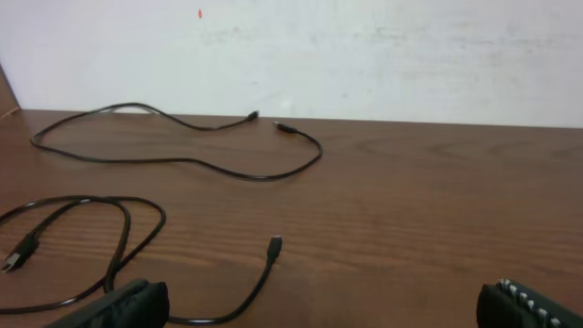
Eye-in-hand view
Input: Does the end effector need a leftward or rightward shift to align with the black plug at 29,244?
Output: Left, judging by the image.
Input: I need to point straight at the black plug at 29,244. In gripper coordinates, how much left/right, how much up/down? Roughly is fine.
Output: You'd move 28 cm to the left and 13 cm down.
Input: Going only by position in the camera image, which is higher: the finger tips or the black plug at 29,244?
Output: In the camera image, the black plug at 29,244 appears higher than the finger tips.
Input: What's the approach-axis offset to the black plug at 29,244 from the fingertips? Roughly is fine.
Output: That'd be 19 cm.
